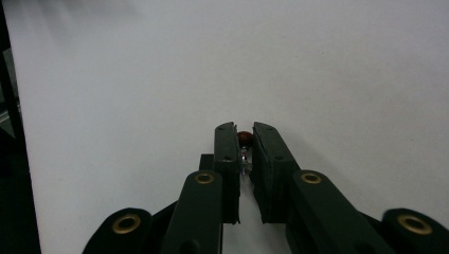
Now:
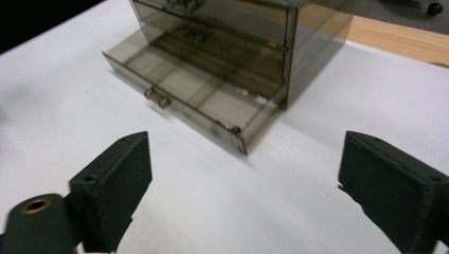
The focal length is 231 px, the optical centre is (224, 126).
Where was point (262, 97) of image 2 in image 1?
out of view
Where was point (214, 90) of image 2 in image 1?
out of view
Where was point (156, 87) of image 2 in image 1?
out of view
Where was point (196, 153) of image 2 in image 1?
out of view
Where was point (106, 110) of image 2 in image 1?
out of view
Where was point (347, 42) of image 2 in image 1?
out of view
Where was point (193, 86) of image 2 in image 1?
out of view
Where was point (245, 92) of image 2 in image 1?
out of view
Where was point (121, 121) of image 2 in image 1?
out of view
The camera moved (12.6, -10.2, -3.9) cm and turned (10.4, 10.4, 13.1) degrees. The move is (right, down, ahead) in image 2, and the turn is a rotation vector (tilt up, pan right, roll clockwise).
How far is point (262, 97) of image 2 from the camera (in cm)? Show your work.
Match in image 1: out of view, so can't triangulate
Depth ≈ 24.5 cm
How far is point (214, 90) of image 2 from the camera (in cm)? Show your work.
Match in image 1: out of view, so can't triangulate
Depth ≈ 26.3 cm
